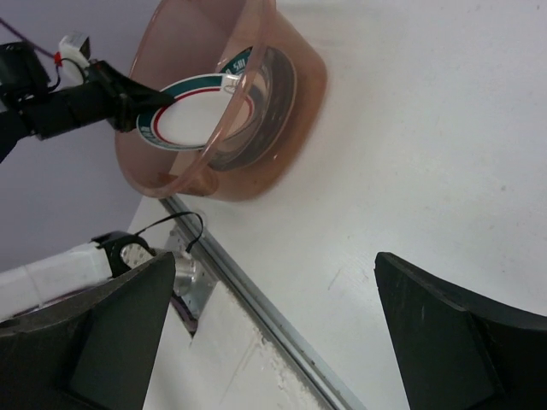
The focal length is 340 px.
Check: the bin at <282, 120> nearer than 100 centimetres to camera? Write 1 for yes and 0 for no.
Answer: 1
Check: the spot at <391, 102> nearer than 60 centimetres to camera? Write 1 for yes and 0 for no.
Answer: 1
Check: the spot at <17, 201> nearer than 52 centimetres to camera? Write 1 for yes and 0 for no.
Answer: 0
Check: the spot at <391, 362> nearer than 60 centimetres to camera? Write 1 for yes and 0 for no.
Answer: 1
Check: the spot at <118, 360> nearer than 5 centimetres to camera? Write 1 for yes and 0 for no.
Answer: 0
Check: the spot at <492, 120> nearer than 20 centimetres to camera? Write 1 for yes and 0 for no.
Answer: 0
